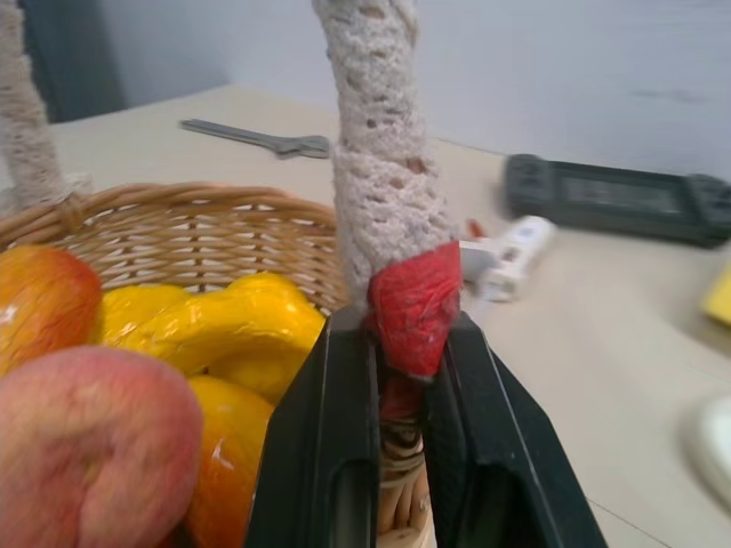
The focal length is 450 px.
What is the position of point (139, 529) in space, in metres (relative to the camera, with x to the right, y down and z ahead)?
(-0.051, 0.060, 0.104)

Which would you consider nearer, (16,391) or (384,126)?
(384,126)

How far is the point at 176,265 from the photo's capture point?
0.798 ft

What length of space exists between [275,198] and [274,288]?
4.8cm

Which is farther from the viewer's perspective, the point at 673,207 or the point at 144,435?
the point at 673,207

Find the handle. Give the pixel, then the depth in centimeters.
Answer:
(384,171), 6.9 centimeters

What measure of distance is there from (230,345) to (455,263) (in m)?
0.151

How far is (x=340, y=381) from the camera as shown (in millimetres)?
63

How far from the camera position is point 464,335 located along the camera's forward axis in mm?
72

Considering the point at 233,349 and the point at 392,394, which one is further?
the point at 233,349

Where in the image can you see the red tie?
(414, 308)

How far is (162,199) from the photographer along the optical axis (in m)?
0.228

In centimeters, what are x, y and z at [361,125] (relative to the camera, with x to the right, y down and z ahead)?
(0.0, -2.3, 7.0)

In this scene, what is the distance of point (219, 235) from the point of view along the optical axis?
0.241m

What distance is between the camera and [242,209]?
234mm

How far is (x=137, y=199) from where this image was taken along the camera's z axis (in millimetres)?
226

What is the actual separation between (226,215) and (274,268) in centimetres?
3.8

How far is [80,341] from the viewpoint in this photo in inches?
6.62

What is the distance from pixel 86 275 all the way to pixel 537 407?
177 millimetres
